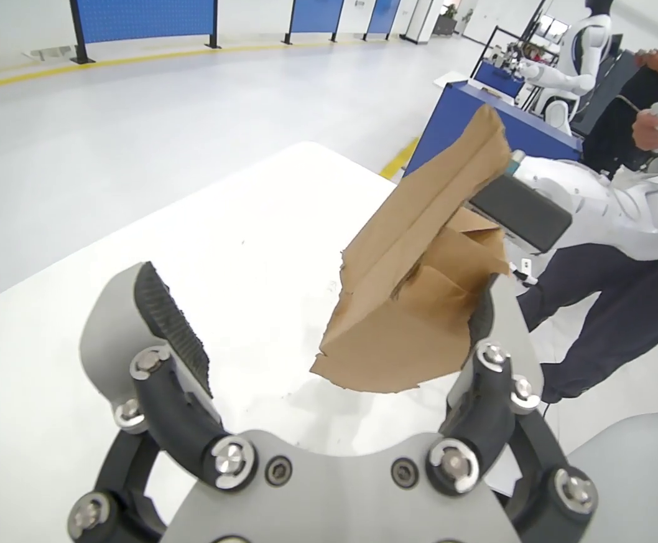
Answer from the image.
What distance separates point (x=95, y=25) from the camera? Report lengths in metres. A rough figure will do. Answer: 2.1
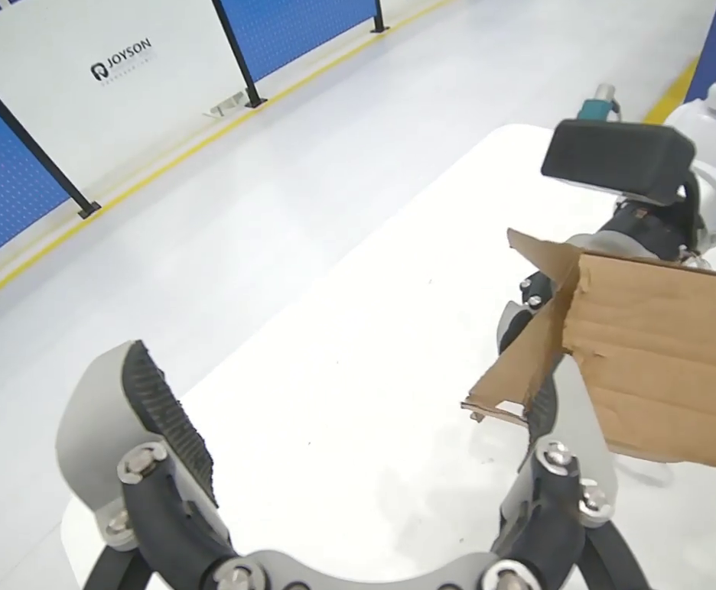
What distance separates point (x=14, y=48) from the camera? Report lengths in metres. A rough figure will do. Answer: 1.8
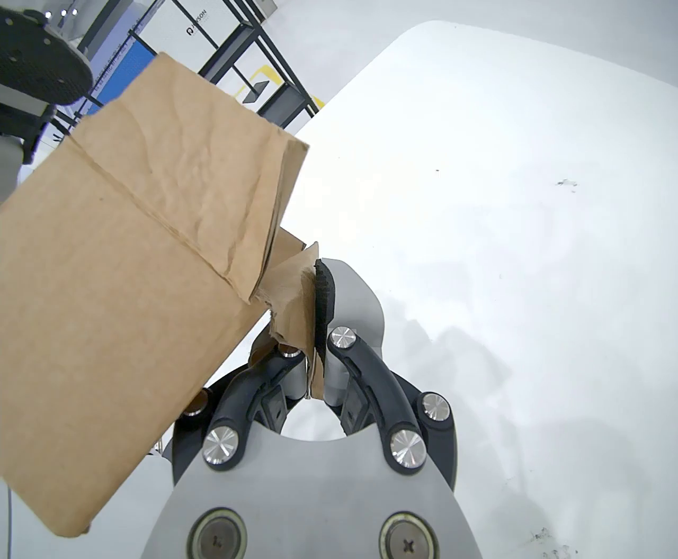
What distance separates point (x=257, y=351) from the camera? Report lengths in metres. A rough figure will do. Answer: 0.1
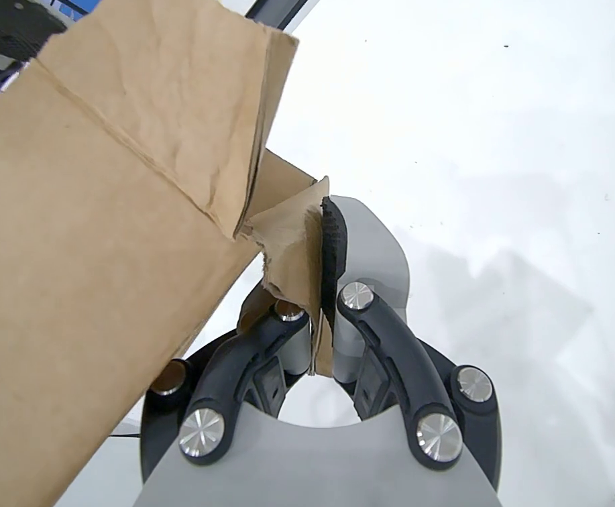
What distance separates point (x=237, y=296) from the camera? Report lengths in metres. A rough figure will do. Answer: 0.4
